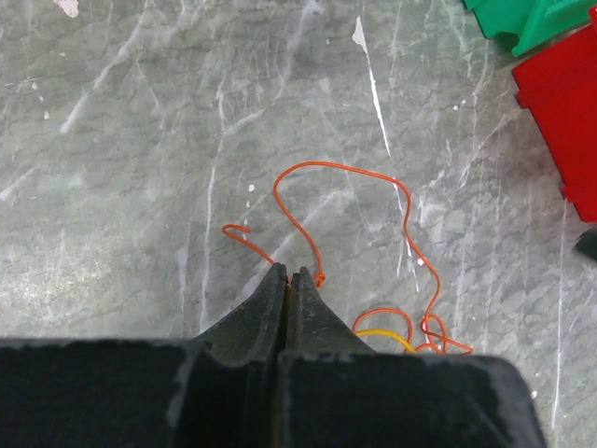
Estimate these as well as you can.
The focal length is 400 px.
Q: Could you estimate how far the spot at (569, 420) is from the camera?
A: 30.9cm from the camera.
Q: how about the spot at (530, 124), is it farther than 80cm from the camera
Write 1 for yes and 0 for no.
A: 0
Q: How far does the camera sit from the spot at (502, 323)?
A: I'd estimate 29.6cm.
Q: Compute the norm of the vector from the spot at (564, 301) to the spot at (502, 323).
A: Around 7.1cm, point to point.
